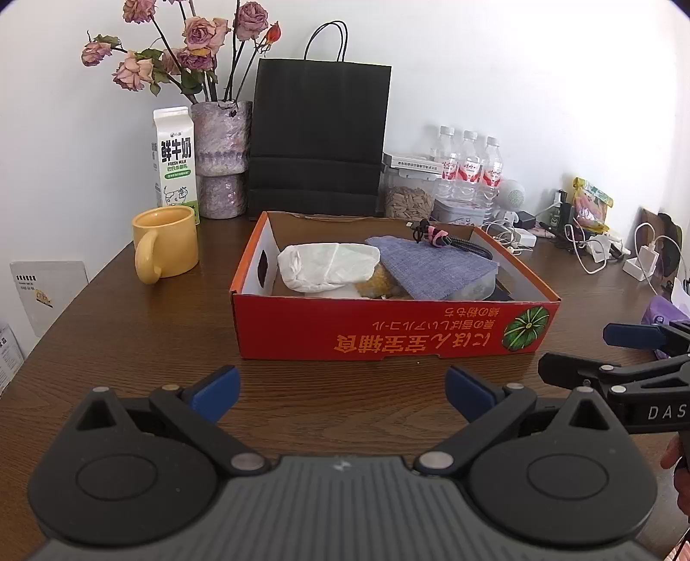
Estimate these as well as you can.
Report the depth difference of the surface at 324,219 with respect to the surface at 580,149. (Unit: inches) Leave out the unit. -9.3
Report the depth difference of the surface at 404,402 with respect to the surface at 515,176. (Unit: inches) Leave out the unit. -18.5
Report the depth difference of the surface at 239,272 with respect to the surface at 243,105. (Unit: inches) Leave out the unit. -9.4
